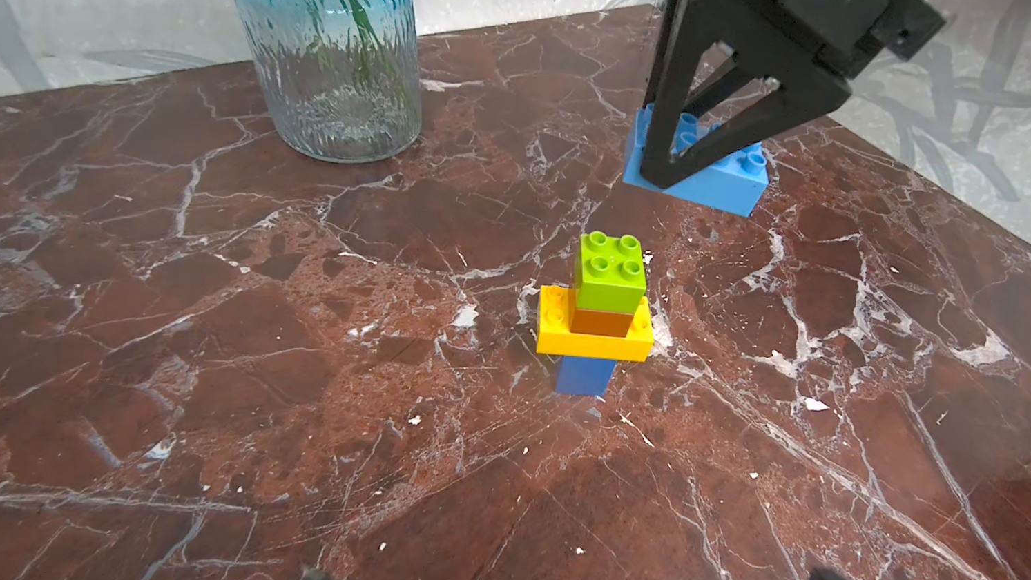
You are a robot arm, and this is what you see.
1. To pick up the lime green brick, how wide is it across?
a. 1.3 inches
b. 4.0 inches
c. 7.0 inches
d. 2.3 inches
a
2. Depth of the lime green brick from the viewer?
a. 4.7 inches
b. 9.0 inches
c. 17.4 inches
b
